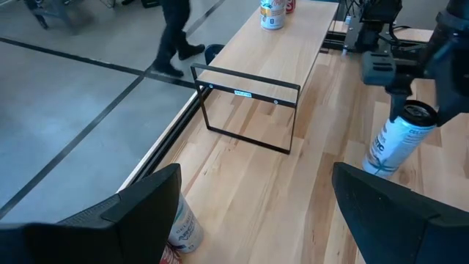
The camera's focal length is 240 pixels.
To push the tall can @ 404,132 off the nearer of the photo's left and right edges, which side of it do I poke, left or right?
Left.
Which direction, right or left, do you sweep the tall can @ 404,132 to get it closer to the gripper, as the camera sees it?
Left.
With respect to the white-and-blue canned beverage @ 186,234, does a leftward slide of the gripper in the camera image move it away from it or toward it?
Toward it.
